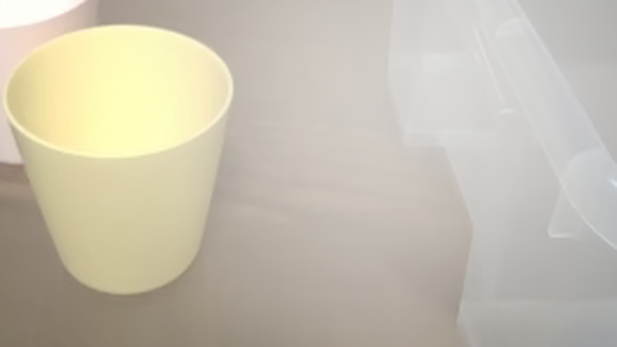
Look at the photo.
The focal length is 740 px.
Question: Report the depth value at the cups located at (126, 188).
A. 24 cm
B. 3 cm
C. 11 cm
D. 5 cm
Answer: A.

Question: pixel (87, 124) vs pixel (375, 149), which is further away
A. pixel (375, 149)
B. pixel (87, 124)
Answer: A.

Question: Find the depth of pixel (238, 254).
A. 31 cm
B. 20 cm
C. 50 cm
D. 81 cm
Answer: A.

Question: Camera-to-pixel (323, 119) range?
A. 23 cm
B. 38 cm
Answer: B.

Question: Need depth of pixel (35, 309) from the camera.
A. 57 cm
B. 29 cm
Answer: B.

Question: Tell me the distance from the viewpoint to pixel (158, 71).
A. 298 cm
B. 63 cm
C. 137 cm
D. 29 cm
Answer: D.

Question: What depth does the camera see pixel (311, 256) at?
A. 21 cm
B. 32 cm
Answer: B.

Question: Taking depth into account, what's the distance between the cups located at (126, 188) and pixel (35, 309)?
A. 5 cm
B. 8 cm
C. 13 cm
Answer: B.

